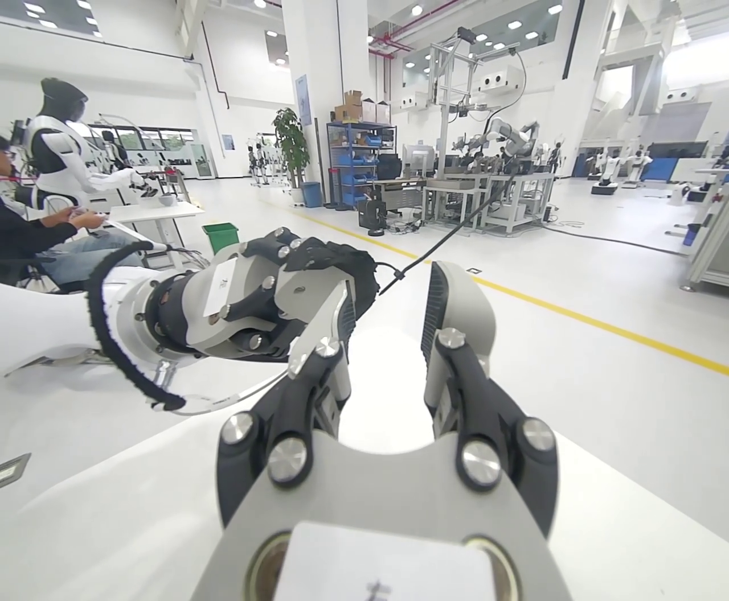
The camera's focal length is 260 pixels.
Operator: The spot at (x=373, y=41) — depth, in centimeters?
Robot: about 580.3 centimeters
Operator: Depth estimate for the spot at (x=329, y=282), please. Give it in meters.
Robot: about 0.132 meters
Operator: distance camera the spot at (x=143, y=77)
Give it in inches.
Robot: about 185.9 inches
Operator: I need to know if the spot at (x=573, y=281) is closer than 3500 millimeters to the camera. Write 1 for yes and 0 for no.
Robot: 1
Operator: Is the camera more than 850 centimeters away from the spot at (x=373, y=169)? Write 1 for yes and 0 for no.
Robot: 0
